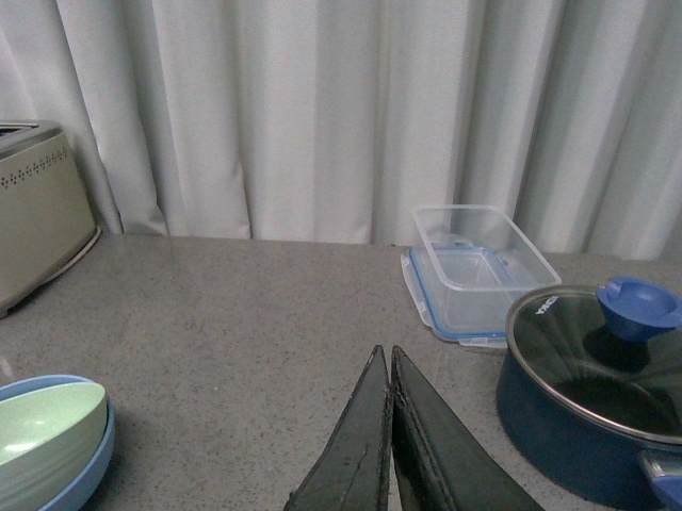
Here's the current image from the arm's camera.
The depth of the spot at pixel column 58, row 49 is 55.7 cm.
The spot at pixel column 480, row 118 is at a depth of 60.0 cm.
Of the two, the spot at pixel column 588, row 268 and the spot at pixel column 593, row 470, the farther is the spot at pixel column 588, row 268.
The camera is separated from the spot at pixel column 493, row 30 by 54.2 cm.
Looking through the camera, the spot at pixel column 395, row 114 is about 58.3 cm away.
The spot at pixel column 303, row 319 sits 51.3 cm from the camera.
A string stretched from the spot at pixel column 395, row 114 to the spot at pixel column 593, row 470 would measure 46.3 cm.
